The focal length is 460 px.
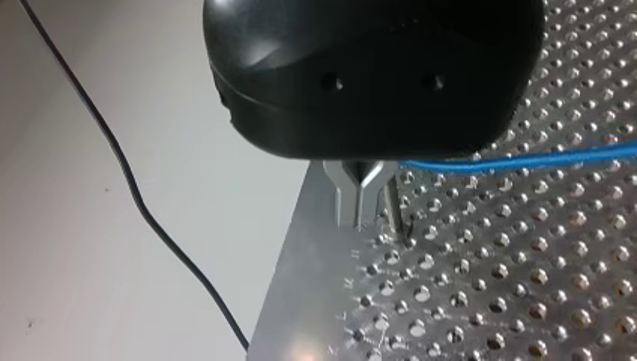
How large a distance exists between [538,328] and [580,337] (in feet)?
0.064

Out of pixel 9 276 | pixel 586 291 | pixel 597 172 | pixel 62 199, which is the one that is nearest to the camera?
pixel 586 291

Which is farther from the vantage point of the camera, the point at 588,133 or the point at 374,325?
the point at 588,133

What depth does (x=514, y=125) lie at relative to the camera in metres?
0.309

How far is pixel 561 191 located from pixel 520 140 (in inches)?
1.76

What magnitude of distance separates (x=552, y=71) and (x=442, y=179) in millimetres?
119

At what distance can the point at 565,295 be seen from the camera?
243 mm

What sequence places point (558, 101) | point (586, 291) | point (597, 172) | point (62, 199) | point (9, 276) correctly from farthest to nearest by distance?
point (62, 199) > point (9, 276) > point (558, 101) > point (597, 172) > point (586, 291)

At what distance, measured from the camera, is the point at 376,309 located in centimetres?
26.1

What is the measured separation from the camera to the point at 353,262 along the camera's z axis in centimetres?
28.1

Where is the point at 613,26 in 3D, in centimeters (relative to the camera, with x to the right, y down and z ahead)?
(21.5, -12.5, 33.8)

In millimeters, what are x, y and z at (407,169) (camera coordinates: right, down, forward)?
(57, -17, 310)

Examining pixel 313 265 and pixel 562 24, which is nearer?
pixel 313 265

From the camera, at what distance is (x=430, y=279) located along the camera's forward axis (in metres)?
0.264

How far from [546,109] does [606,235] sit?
3.89 inches

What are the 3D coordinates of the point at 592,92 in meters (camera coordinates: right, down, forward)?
(0.182, -0.069, 0.310)

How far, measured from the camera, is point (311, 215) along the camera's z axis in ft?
1.005

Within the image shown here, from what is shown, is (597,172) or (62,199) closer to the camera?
(597,172)

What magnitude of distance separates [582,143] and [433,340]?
159 millimetres

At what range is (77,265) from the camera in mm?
1095

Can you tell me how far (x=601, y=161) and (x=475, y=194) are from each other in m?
0.078

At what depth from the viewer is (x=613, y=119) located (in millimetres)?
299

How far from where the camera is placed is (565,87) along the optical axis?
31.8 centimetres
